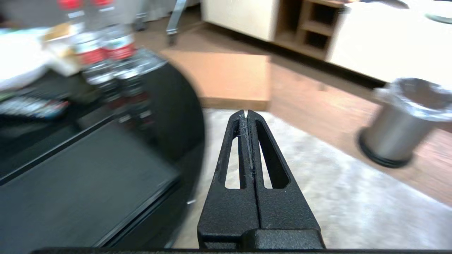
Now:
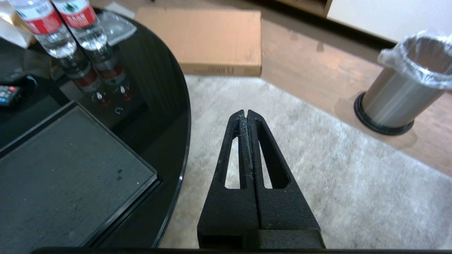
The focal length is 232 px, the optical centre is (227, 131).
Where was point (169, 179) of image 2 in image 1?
[187, 183]
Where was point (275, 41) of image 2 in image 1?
[281, 81]
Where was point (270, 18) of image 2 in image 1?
[277, 62]
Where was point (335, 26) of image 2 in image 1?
[336, 69]
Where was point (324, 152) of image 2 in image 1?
[329, 182]
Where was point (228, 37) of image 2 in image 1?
[238, 76]
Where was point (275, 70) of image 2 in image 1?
[281, 106]
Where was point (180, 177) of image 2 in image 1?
[197, 180]
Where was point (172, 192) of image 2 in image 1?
[189, 192]
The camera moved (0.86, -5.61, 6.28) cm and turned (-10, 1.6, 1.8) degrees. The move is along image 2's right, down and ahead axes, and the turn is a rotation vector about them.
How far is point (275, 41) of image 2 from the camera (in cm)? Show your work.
Match in image 1: (281, 81)
Lens distortion: small
Without the rotation = (281, 81) rotated by (10, -1.6, -1.8) degrees = (275, 35)
Disparity in y = 35 - 41 = -6 px, too small to triangulate
Estimated depth ≈ 125.8 cm
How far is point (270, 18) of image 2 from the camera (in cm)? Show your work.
Match in image 1: (277, 62)
Lens distortion: small
Without the rotation = (277, 62) rotated by (10, -1.6, -1.8) degrees = (271, 14)
Disparity in y = 14 - 18 = -4 px, too small to triangulate
Estimated depth ≈ 137.0 cm
